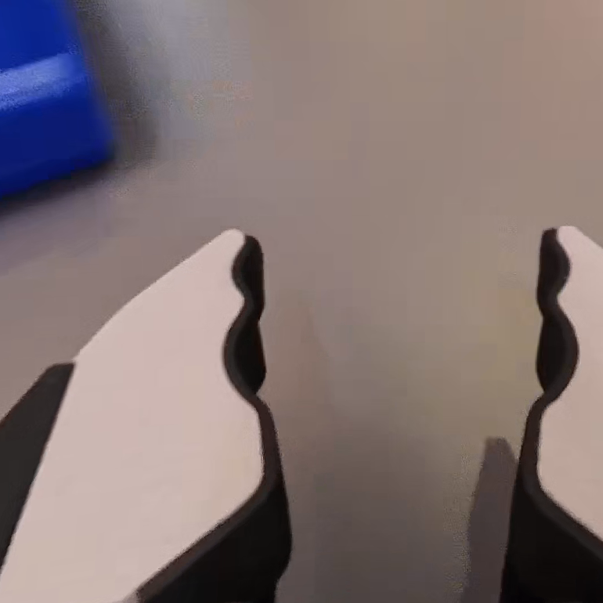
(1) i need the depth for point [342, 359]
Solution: Measured from the camera, point [342, 359] is 19.4 centimeters away.
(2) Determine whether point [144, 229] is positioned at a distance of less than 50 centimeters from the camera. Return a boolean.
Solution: True
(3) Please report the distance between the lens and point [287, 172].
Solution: Measured from the camera, point [287, 172] is 23.3 centimeters away.
